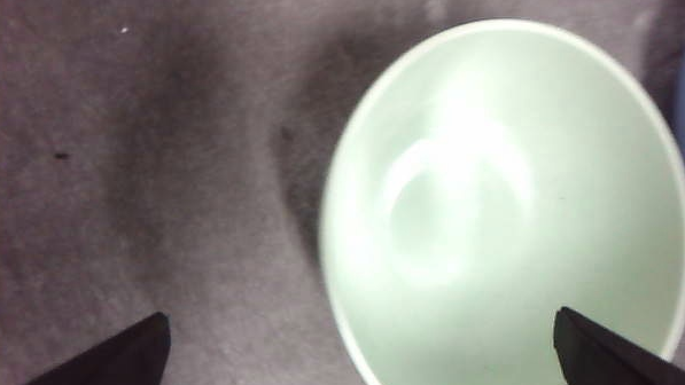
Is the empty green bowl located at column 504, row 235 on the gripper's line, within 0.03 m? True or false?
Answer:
False.
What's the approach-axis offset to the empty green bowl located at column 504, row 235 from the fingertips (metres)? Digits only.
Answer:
0.089
